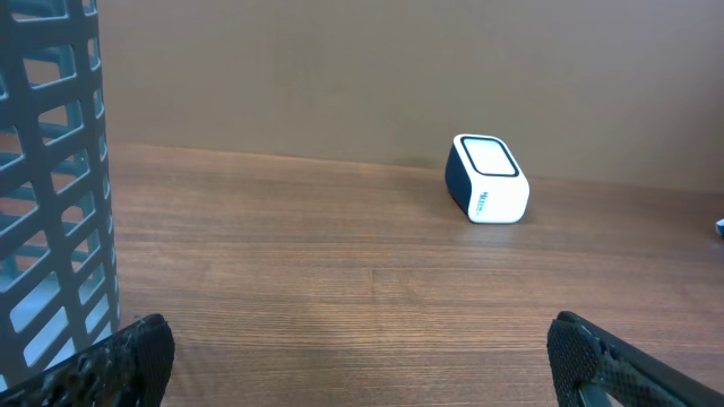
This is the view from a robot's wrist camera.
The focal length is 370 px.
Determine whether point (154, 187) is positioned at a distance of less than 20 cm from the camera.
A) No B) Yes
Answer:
A
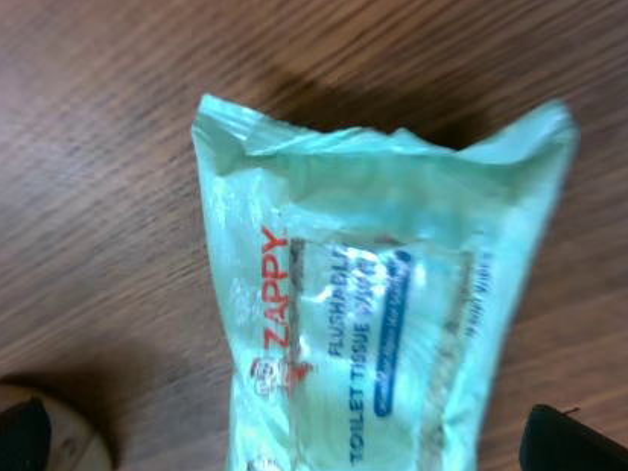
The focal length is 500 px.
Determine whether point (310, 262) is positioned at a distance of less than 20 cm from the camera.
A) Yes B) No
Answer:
A
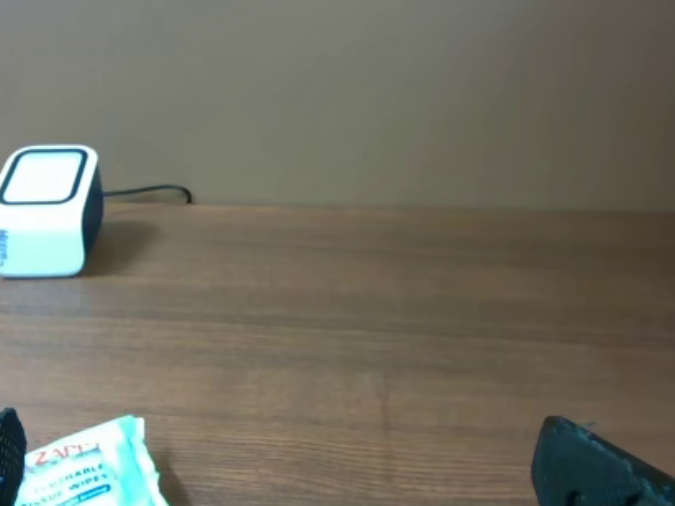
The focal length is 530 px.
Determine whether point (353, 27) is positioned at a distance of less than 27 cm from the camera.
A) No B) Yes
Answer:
A
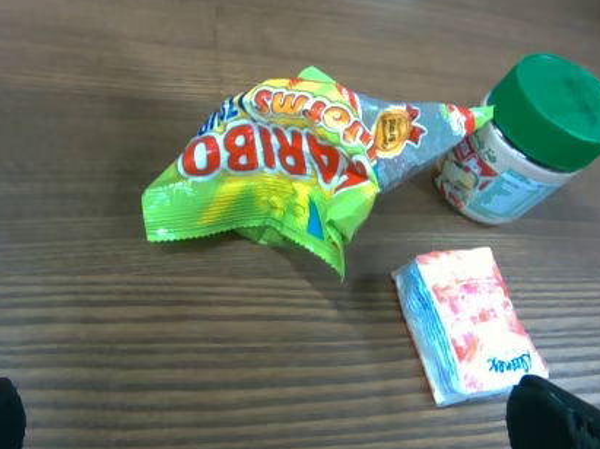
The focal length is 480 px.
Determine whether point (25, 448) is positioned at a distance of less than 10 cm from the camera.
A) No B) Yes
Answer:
A
